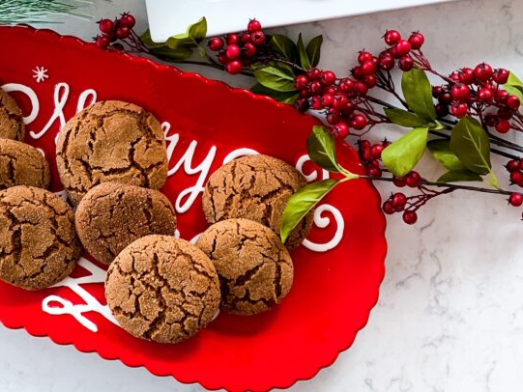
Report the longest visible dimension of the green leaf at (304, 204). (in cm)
I'd say 4.3 centimetres.

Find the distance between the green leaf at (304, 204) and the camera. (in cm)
It's 66.7 centimetres away.

